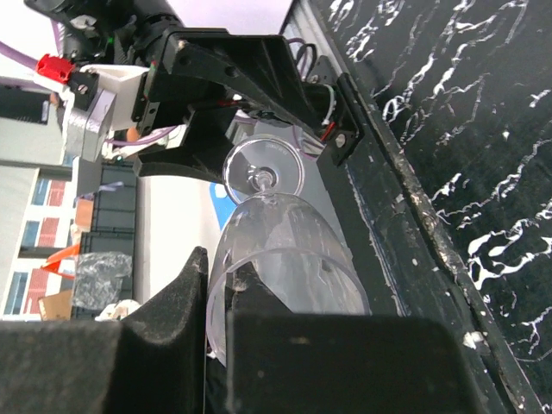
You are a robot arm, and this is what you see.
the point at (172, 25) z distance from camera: 0.302 m
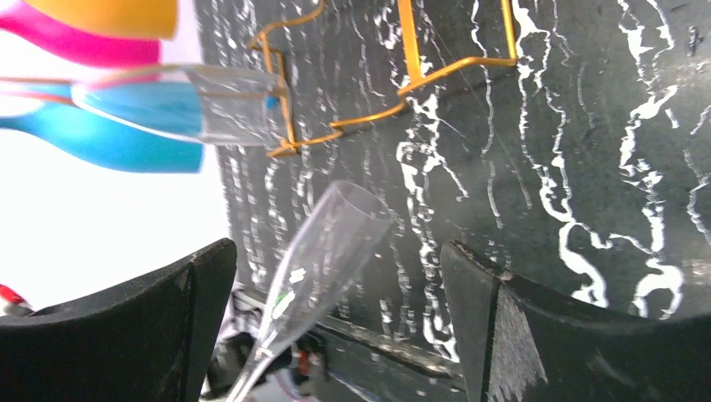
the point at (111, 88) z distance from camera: 0.218 m
